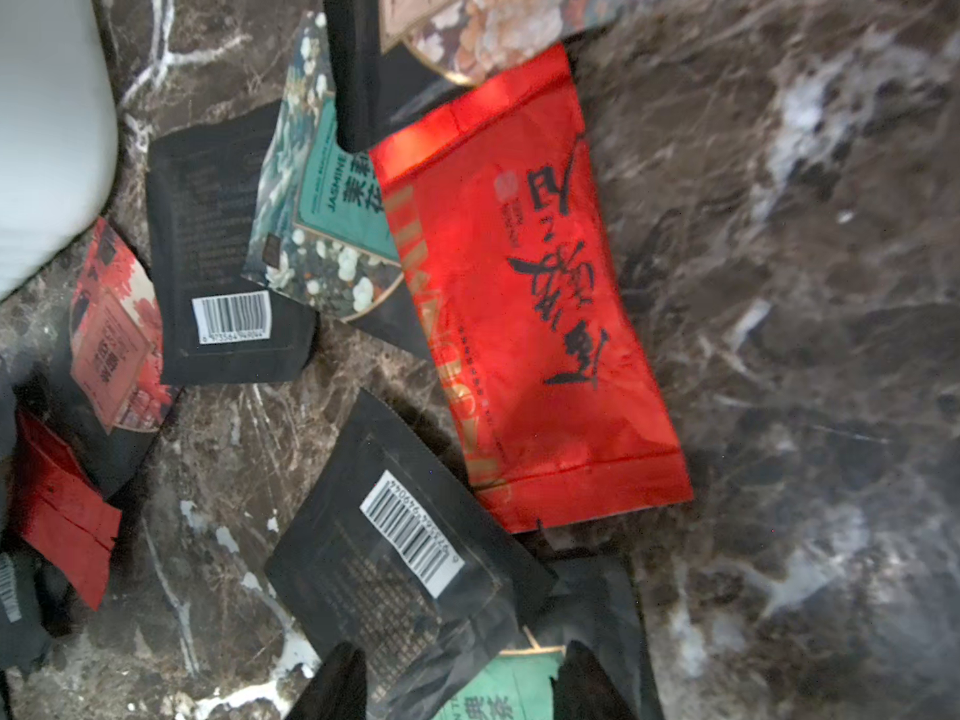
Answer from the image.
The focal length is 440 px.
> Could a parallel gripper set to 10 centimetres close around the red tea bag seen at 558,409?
Yes.
